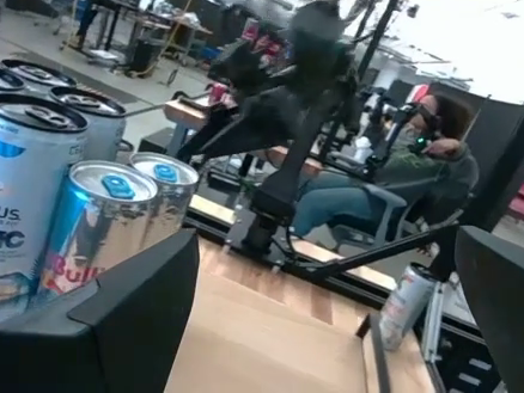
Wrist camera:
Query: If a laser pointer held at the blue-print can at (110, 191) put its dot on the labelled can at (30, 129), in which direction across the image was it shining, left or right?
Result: left
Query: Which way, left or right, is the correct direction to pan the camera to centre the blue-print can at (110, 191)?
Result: left
